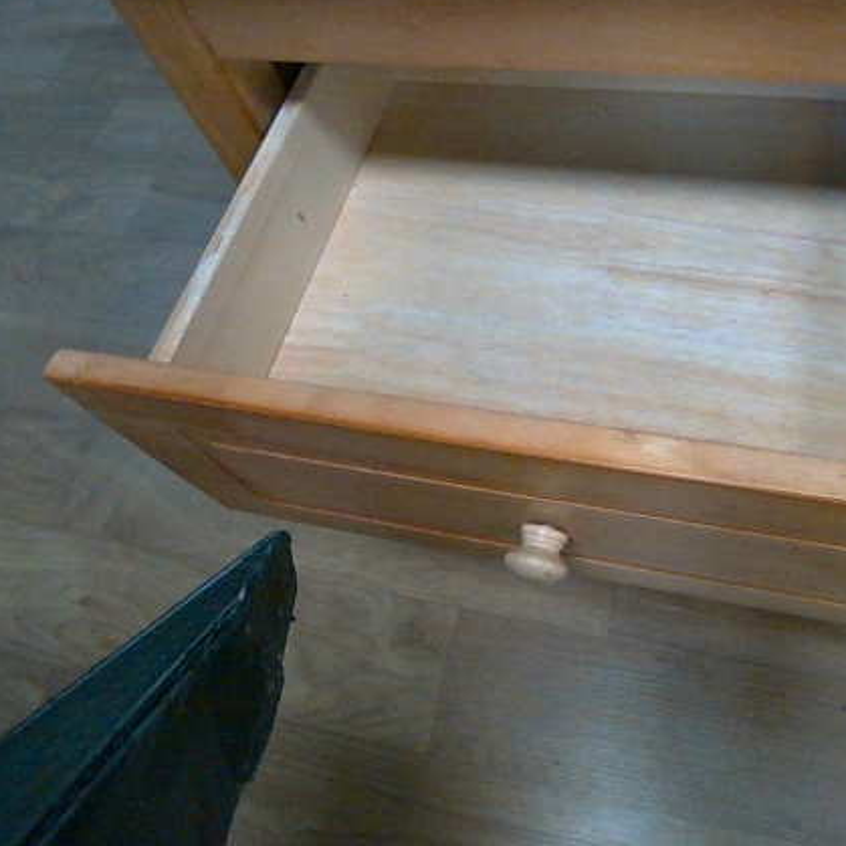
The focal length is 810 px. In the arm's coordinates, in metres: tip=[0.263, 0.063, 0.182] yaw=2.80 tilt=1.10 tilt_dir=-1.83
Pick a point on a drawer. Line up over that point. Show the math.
Drawer: at (606, 447)
Spot straight below the gripper: (673, 825)
Error right in the picture ≈ -0.008 m
Error up in the picture ≈ 0.078 m
Picture right, in the arm's axes = (cos(yaw), sin(yaw)) = (cos(2.80), sin(2.80)) = (-0.942, 0.335)
Picture up, in the arm's axes = (-sin(yaw), cos(yaw)) = (-0.335, -0.942)
Move = error right * picture right + error up * picture up = -0.008 * (-0.942, 0.335) + 0.078 * (-0.335, -0.942) = (-0.019, -0.076) m
Target = tip + move = (0.263, 0.063) + (-0.019, -0.076) = (0.244, -0.013) m
Distance to move = sqrt((-0.019)^2 + (-0.076)^2) = 0.078 m
Already lined up (within 0.02 m)? 0.078 >= 0.02, so no
